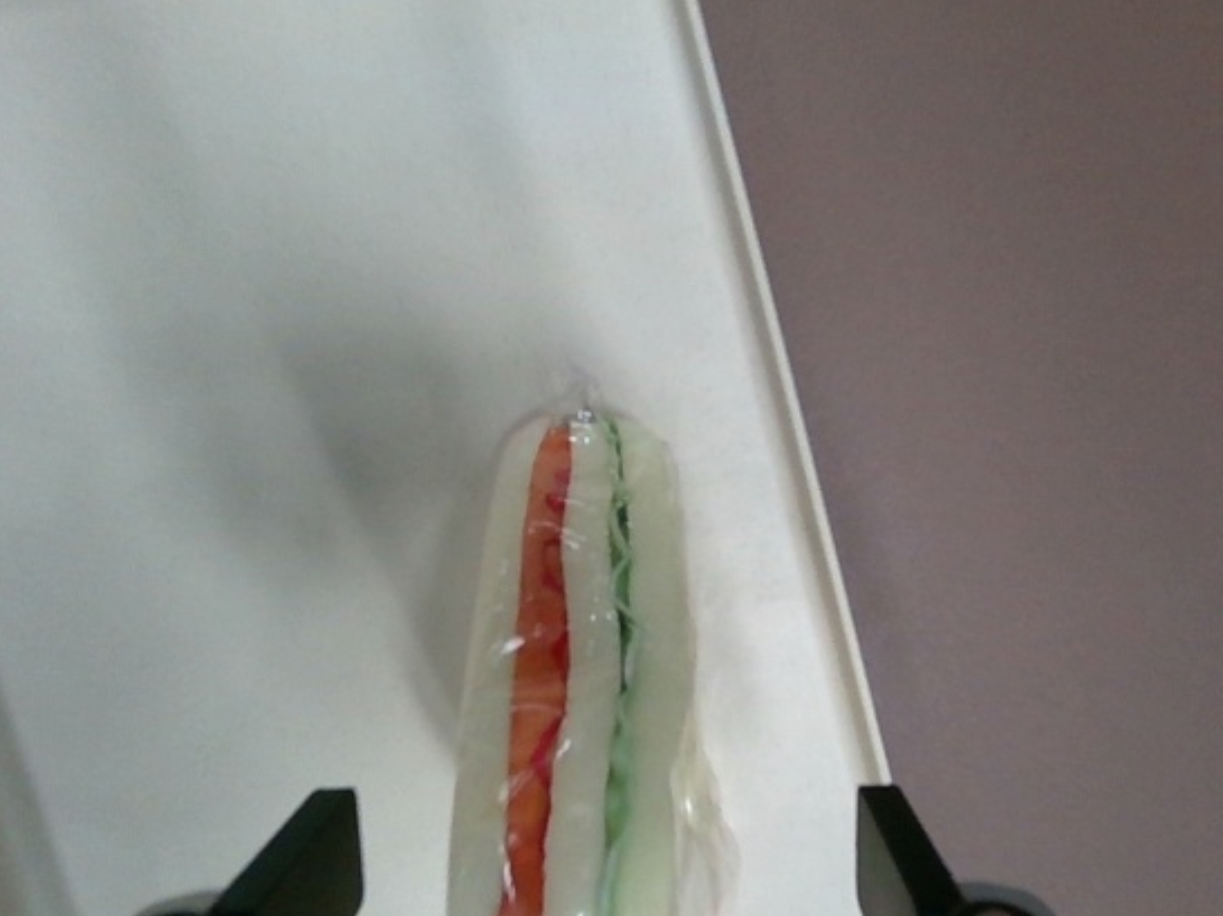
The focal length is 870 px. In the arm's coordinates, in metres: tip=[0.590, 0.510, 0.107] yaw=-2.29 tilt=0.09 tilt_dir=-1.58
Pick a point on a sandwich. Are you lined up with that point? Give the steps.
Sandwich: at (572, 724)
Where the gripper would land: (616, 723)
Gap right in the picture: about -0.010 m
Gap up in the picture: about 0.001 m
Picture right, in the arm's axes = (cos(yaw), sin(yaw)) = (cos(-2.29), sin(-2.29)) = (-0.659, -0.752)
Picture up, in the arm's axes = (-sin(yaw), cos(yaw)) = (0.752, -0.659)
Move = gap right * picture right + gap up * picture up = -0.010 * (-0.659, -0.752) + 0.001 * (0.752, -0.659) = (0.007, 0.007) m
Goal = tip + move = (0.590, 0.510) + (0.007, 0.007) = (0.597, 0.517) m
Distance to move = sqrt(0.007^2 + 0.007^2) = 0.010 m
Lined up (within 0.02 m)? 0.010 < 0.02, so yes
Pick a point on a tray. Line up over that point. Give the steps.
Tray: at (213, 410)
Where the gripper would land: (616, 723)
Gap right in the picture: about -0.115 m
Gap up in the picture: about 0.076 m
Picture right, in the arm's axes = (cos(yaw), sin(yaw)) = (cos(-2.29), sin(-2.29)) = (-0.659, -0.752)
Picture up, in the arm's axes = (-sin(yaw), cos(yaw)) = (0.752, -0.659)
Move = gap right * picture right + gap up * picture up = -0.115 * (-0.659, -0.752) + 0.076 * (0.752, -0.659) = (0.133, 0.036) m
Goal = tip + move = (0.590, 0.510) + (0.133, 0.036) = (0.723, 0.546) m
Distance to move = sqrt(0.133^2 + 0.036^2) = 0.138 m
Lined up before the move (within 0.02 m)? 0.138 >= 0.02, so no
